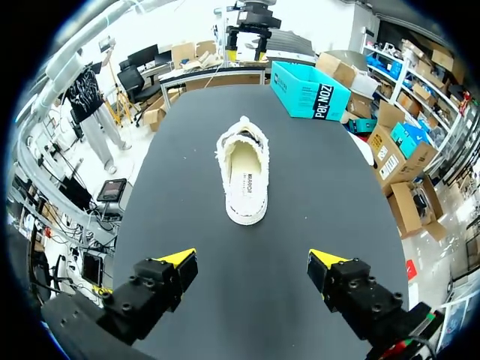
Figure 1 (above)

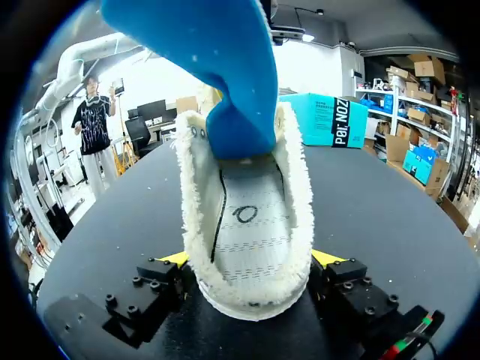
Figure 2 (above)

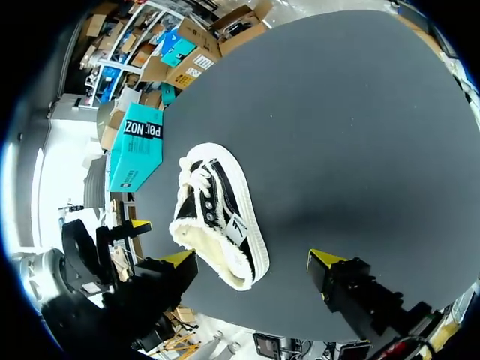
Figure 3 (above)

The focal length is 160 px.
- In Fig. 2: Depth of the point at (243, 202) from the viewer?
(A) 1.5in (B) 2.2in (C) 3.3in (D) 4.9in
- (D) 4.9in
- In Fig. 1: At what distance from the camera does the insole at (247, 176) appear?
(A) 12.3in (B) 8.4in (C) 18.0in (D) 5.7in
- (A) 12.3in
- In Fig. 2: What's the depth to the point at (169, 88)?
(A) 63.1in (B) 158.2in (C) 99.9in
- (C) 99.9in
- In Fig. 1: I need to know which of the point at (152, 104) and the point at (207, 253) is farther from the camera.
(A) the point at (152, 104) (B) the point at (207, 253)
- (A) the point at (152, 104)
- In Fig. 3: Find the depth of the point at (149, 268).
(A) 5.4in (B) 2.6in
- (B) 2.6in
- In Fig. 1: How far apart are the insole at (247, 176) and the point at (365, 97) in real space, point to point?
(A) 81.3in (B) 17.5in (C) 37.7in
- (A) 81.3in
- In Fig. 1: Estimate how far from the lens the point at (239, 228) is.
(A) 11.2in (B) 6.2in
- (A) 11.2in
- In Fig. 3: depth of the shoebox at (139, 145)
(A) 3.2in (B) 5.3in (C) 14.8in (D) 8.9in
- (C) 14.8in
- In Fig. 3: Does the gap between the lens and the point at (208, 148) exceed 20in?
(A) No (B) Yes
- (A) No
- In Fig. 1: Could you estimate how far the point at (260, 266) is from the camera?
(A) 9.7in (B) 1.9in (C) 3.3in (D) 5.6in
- (A) 9.7in
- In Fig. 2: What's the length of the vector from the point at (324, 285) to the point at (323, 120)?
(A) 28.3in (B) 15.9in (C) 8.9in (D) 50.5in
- (B) 15.9in
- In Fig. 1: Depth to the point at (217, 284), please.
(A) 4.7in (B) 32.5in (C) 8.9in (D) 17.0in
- (C) 8.9in
